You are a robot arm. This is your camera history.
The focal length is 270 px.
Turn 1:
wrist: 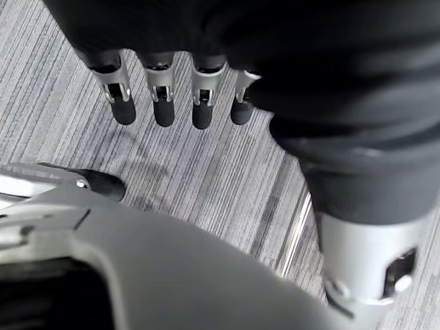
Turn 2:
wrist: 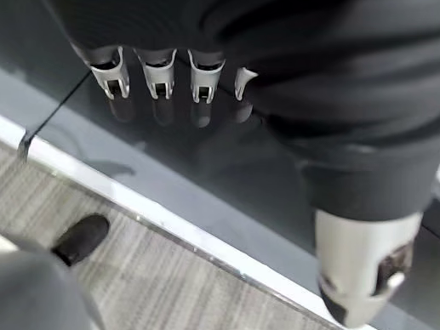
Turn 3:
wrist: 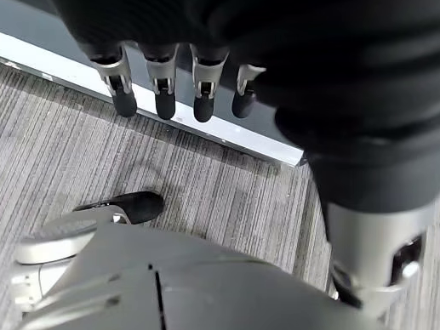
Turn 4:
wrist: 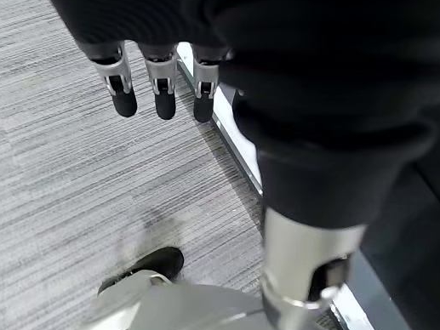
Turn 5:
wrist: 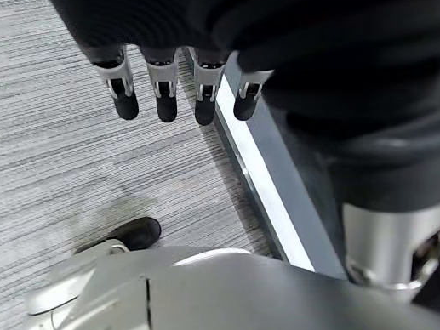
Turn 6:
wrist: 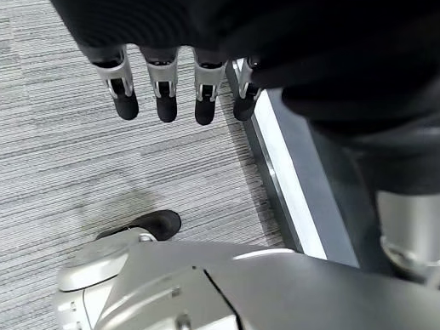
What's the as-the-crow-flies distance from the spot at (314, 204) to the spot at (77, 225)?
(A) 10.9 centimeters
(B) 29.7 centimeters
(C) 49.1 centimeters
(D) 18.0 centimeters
C
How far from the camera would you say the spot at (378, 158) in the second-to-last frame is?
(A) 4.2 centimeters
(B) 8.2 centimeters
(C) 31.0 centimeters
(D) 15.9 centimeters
B
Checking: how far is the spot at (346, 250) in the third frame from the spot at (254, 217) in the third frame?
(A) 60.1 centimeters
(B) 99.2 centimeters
A
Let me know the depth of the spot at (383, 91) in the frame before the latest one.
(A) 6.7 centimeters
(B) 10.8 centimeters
A
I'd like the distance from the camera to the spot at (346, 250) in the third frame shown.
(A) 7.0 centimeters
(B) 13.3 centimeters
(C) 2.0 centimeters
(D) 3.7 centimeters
A
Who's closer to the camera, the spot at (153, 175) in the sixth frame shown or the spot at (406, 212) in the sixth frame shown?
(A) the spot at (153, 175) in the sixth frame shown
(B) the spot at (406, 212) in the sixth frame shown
B
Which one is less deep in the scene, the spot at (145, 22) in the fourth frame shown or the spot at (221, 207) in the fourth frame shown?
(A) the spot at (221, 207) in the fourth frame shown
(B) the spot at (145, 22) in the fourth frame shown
B
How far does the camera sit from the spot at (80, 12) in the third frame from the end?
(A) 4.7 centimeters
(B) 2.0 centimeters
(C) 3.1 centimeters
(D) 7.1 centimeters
D
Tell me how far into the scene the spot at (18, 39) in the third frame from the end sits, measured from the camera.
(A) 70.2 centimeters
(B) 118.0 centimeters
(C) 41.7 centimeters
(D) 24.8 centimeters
A
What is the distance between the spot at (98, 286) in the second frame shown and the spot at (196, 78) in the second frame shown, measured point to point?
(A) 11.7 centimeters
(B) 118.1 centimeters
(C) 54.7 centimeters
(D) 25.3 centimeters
C
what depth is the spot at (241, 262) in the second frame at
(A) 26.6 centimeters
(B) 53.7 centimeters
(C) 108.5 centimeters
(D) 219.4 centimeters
B
